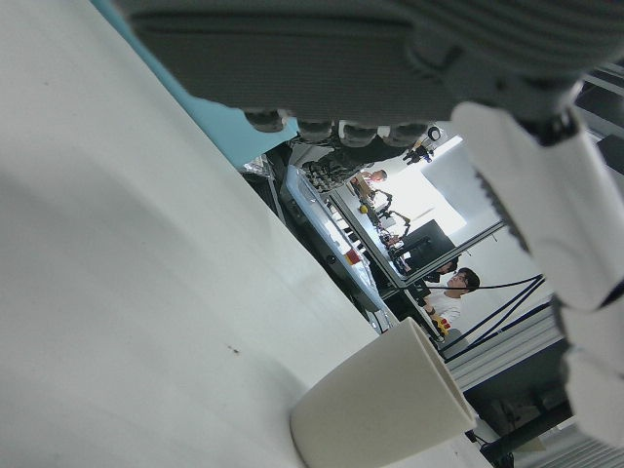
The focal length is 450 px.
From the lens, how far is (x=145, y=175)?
1.088ft

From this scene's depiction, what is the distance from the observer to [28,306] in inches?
6.90

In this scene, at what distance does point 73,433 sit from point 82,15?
1.247 ft

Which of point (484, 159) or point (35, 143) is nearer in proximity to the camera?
point (484, 159)

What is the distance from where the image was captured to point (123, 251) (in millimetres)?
253

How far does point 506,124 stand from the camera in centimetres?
7.4

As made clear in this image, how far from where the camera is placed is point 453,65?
74mm

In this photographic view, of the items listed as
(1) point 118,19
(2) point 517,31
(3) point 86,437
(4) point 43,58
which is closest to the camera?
(2) point 517,31

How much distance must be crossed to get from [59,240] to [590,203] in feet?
0.706

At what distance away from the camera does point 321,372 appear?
41.7 centimetres

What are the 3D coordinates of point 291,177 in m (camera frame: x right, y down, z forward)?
(-0.041, -0.100, 0.830)

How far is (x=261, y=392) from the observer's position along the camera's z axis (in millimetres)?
298

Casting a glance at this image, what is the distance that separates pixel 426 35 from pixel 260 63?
2.9 centimetres

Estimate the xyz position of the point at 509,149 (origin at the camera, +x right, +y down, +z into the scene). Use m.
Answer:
(0.033, -0.014, 0.076)

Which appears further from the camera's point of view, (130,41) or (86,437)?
(130,41)

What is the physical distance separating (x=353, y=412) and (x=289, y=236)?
35.2 centimetres

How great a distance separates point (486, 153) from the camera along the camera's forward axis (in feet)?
0.260

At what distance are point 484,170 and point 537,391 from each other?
55.13 inches

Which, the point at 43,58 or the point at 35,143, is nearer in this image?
the point at 35,143

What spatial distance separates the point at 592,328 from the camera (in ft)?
0.261

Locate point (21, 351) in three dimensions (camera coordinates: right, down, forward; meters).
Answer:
(-0.105, 0.043, 0.162)

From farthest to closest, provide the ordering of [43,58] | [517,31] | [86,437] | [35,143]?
1. [43,58]
2. [35,143]
3. [86,437]
4. [517,31]

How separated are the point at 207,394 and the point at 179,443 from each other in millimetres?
41
